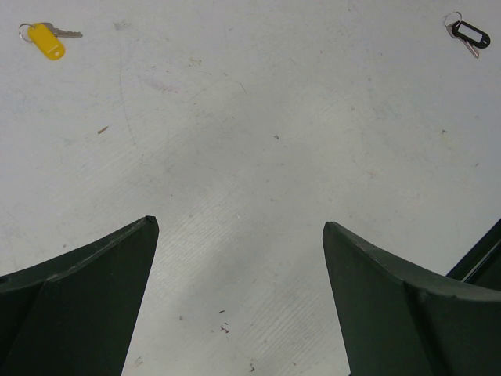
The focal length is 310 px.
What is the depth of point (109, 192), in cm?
31.0
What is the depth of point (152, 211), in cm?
30.8
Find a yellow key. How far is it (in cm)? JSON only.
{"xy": [42, 37], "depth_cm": 33.9}
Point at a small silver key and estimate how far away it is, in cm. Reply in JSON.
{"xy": [59, 33], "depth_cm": 34.4}
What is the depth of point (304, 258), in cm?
30.5
